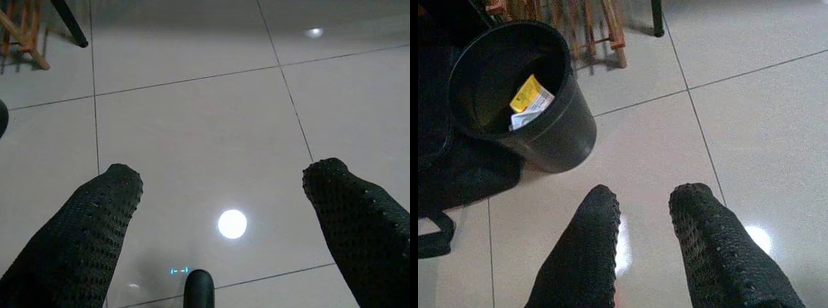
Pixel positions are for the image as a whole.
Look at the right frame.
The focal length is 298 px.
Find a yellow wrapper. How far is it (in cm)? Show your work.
Location: (532, 93)
Edge pixels: (511, 119), (543, 87)
Size in the image = sqrt((543 - 511)^2 + (119 - 87)^2) = 45 px
Actual size ≈ 10.3 cm
Depth = focal length * actual size / size in the image = 298 * 10.3 / 45 = 68.2 cm
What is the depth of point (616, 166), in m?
0.725
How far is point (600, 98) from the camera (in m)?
0.789
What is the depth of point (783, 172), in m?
0.640
